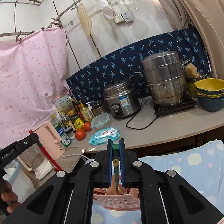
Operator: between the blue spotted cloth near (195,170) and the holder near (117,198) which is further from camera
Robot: The blue spotted cloth.
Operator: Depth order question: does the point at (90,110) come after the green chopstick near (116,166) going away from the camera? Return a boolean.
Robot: True
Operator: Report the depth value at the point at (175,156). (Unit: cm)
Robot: ~36.7 centimetres.
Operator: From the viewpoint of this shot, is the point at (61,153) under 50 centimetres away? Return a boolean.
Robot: False
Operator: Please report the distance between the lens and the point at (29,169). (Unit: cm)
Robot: ~50.3 centimetres.
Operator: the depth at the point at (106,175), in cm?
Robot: ~6.7 centimetres.
